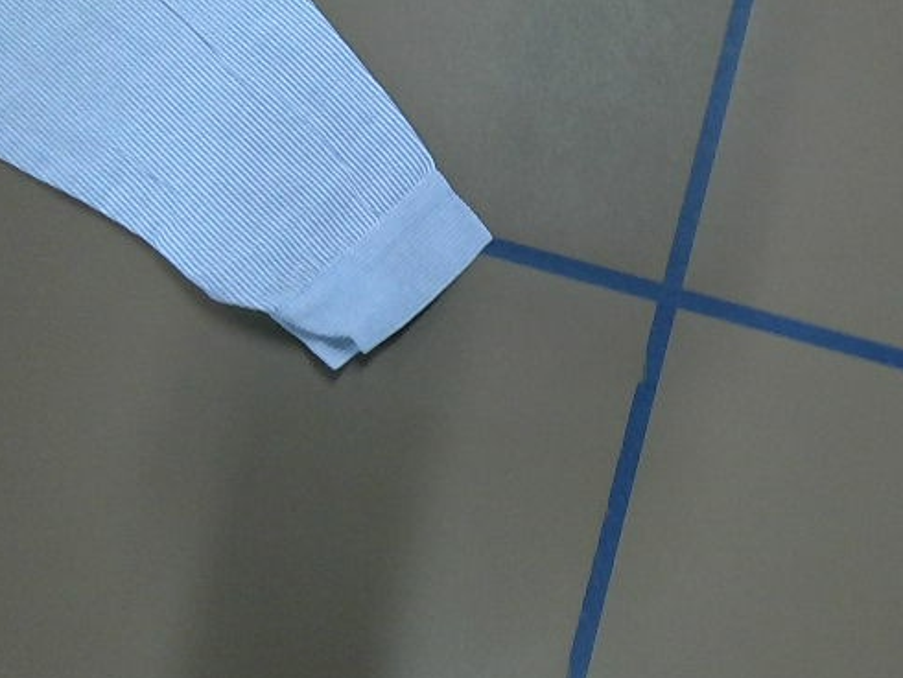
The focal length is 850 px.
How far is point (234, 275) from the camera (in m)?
0.401
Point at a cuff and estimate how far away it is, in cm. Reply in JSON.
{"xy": [428, 240], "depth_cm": 41.4}
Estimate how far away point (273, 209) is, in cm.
41.2
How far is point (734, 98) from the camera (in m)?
0.432
